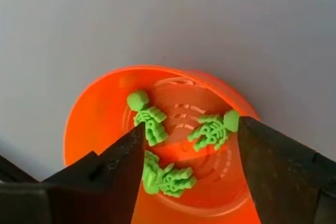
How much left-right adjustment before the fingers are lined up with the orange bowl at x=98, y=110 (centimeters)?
left 4.7 centimeters
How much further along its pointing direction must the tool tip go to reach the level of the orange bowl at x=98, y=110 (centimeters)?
roughly 5.1 centimeters
